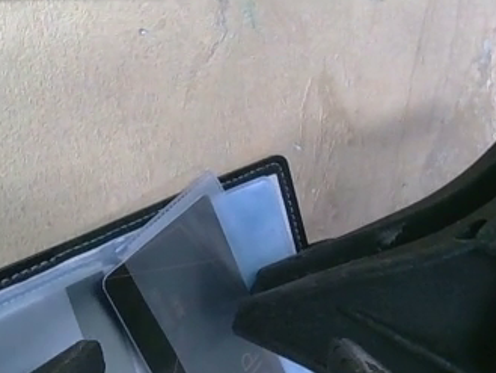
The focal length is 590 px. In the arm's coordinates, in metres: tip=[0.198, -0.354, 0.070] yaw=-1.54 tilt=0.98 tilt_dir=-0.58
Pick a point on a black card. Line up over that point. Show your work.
Black card: at (175, 293)
Going straight down, the gripper lands at: (127, 327)
Error right in the image ~ 0.019 m
Error up in the image ~ 0.008 m
Image right, in the arm's axes = (cos(yaw), sin(yaw)) = (cos(-1.54), sin(-1.54)) = (0.031, -1.000)
Image up, in the arm's axes = (-sin(yaw), cos(yaw)) = (1.000, 0.031)
Move = error right * image right + error up * image up = 0.019 * (0.031, -1.000) + 0.008 * (1.000, 0.031) = (0.009, -0.019) m
Target = tip + move = (0.198, -0.354) + (0.009, -0.019) = (0.207, -0.373) m
Distance to move = sqrt(0.009**2 + (-0.019)**2) = 0.021 m
Lined up to begin with (within 0.02 m)? 0.021 >= 0.02, so no
